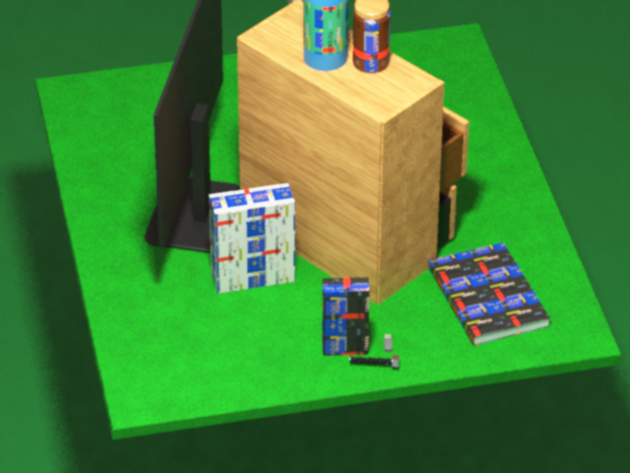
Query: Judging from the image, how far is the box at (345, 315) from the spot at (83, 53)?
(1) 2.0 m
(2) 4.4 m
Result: (1) 2.0 m
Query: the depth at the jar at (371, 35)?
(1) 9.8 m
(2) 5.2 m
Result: (2) 5.2 m
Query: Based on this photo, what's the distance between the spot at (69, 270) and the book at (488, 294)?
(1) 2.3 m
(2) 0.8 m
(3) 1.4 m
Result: (3) 1.4 m
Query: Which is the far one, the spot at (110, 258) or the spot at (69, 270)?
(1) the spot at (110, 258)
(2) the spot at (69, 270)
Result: (2) the spot at (69, 270)
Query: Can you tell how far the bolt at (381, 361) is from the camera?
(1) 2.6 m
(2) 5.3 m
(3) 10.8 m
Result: (2) 5.3 m
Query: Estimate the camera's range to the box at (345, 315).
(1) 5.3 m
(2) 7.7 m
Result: (1) 5.3 m
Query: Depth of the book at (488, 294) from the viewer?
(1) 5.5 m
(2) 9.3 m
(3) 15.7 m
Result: (1) 5.5 m
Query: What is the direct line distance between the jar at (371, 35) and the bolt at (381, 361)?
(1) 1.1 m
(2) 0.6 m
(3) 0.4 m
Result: (2) 0.6 m
